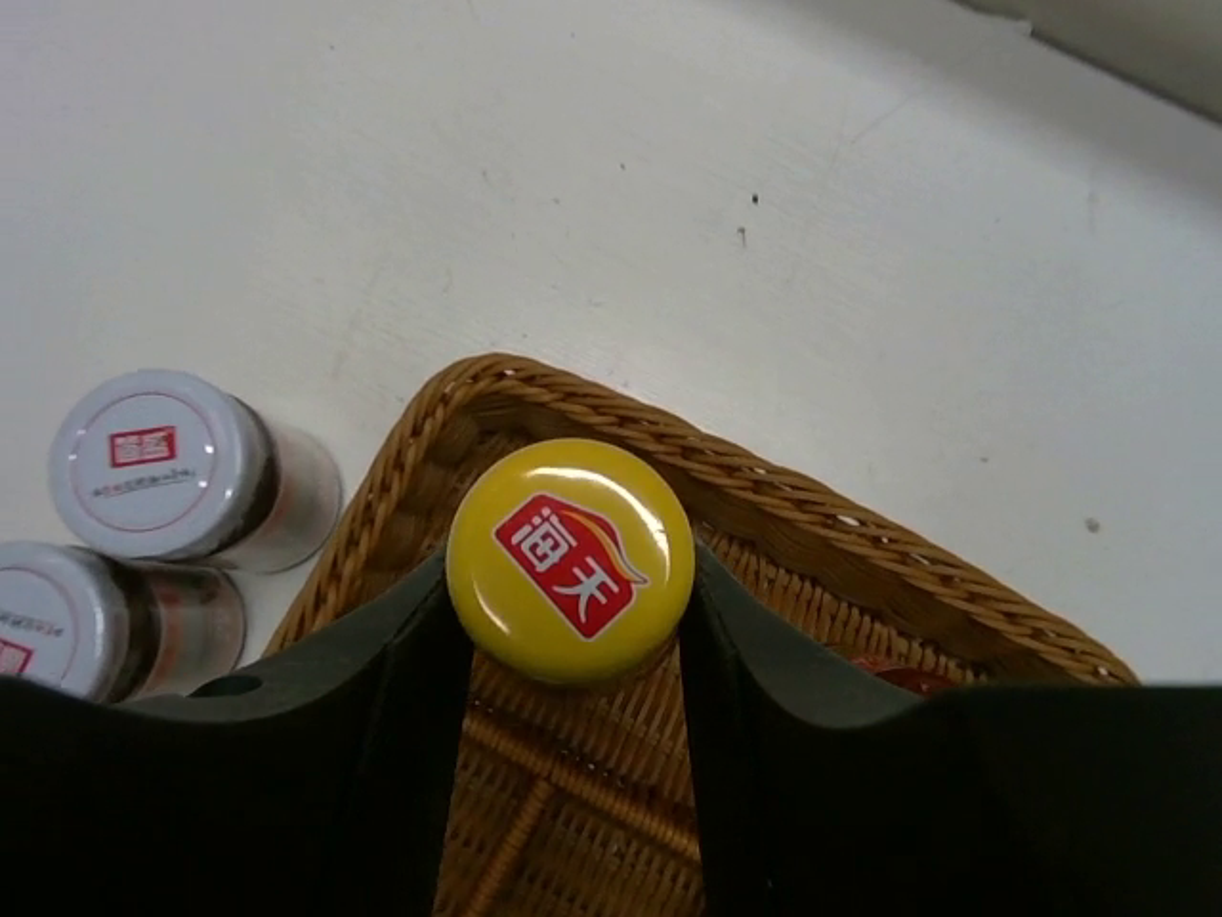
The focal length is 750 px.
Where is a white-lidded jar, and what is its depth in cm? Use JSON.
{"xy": [167, 469], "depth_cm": 23.1}
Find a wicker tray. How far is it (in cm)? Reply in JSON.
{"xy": [579, 778], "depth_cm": 25.0}
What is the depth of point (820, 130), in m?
0.363
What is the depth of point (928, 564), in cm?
26.9
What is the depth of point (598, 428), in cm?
27.3
